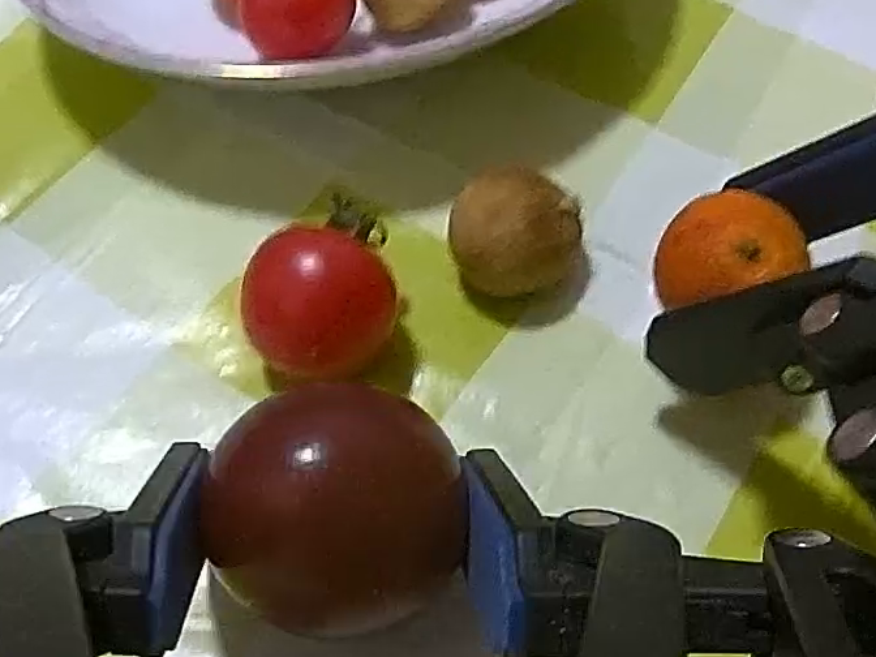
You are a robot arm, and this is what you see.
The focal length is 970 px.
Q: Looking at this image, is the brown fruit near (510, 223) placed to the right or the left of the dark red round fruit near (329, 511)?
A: right
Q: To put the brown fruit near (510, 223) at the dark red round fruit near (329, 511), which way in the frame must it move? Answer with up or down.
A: down
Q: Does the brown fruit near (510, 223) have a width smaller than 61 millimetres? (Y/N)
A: Y
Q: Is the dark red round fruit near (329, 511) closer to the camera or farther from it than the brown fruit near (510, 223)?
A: closer
